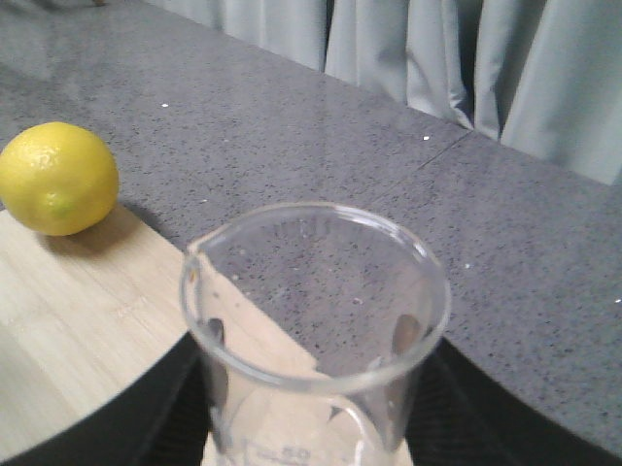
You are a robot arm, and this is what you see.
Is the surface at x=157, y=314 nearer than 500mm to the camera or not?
yes
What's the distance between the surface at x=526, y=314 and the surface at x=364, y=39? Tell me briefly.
The surface at x=526, y=314 and the surface at x=364, y=39 are 340mm apart.
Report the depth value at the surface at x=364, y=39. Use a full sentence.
From where the picture was taken, the surface at x=364, y=39 is about 511mm away.
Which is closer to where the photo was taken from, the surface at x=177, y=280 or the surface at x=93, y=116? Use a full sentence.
Looking at the surface at x=177, y=280 and the surface at x=93, y=116, what sits nearer the lens is the surface at x=177, y=280.
